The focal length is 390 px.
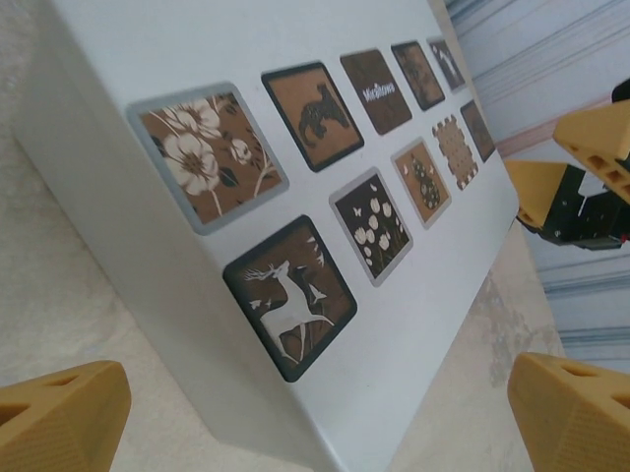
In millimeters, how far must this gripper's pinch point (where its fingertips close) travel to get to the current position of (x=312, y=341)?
21

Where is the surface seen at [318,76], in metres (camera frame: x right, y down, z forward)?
(0.003, -0.062, 0.151)

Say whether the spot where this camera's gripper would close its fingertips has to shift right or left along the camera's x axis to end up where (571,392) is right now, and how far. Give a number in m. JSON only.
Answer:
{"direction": "right", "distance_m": 0.049}

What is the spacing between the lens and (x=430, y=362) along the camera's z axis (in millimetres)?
152

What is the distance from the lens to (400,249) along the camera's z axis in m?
0.157

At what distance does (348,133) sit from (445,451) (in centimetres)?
25.2

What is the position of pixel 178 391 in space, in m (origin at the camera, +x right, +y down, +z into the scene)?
(-0.058, 0.070, 0.167)

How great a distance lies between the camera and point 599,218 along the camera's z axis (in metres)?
0.277

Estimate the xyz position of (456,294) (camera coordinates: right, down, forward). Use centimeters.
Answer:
(6.8, 2.9, 18.0)

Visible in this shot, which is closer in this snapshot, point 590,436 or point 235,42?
point 590,436

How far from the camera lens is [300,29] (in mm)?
151

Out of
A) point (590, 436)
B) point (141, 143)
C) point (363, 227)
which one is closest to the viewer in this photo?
point (590, 436)

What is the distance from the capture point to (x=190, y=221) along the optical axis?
0.098 meters

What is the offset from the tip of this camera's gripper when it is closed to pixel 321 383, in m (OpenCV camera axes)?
(0.002, 0.010, 0.019)

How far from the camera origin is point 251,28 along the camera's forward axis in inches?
5.20

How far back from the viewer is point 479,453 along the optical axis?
311 millimetres

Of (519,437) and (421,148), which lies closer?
(421,148)

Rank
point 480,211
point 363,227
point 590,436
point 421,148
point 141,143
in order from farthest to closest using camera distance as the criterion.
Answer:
point 480,211, point 421,148, point 363,227, point 141,143, point 590,436

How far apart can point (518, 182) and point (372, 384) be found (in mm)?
259

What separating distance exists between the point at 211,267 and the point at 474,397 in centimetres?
31.1

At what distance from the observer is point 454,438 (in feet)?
0.960

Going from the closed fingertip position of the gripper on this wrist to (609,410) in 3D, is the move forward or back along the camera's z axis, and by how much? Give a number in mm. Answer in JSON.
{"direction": "back", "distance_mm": 30}

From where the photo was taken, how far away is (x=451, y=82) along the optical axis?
244mm

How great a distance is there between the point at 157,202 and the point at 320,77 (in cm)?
8.6

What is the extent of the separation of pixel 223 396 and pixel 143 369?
4.4 centimetres

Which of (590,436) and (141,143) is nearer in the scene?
(590,436)

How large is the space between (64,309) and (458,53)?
22.12 inches
